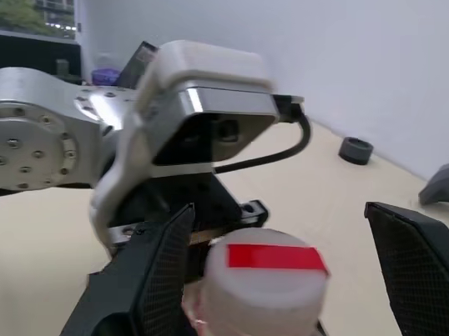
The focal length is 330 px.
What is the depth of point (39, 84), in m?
0.183
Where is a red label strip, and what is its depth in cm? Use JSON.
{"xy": [243, 256], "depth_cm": 10.2}
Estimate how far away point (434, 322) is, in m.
0.069
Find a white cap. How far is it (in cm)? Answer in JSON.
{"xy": [261, 311], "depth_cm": 9.0}
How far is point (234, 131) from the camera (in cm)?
12.9
